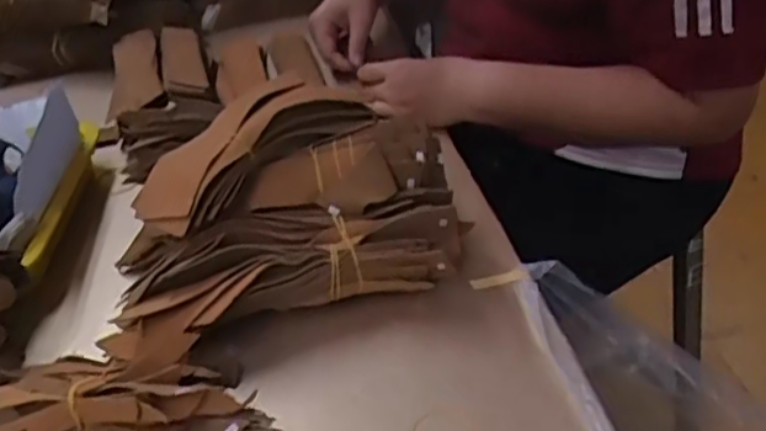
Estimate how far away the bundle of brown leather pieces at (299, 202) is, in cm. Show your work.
Opposite edges: (98, 343), (459, 239)
Actual size ~ 28.9 cm
Apparent size = sqrt((459 - 98)**2 + (343 - 239)**2) = 376 px
Focal length ~ 740 px
Distance from the camera = focal length * actual size / apparent size = 740 * 28.9 / 376 = 56.9 cm
